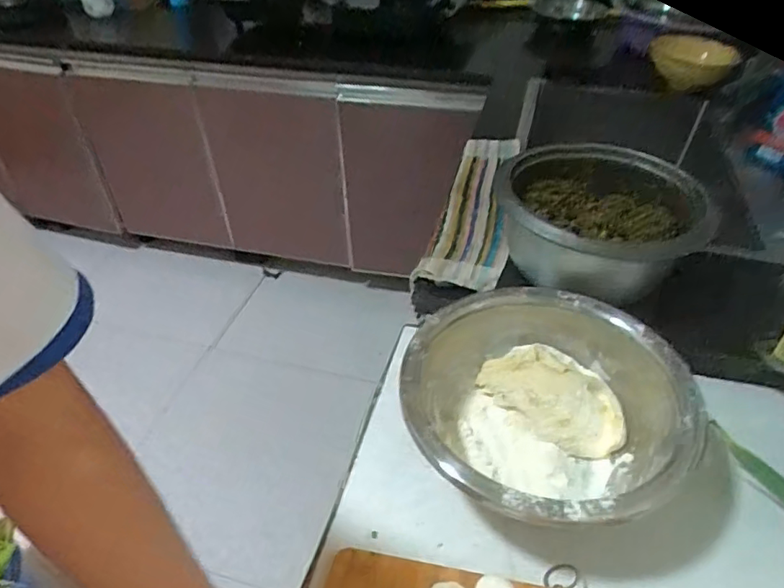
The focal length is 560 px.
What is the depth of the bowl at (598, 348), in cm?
55.2
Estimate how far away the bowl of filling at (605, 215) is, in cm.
69.0
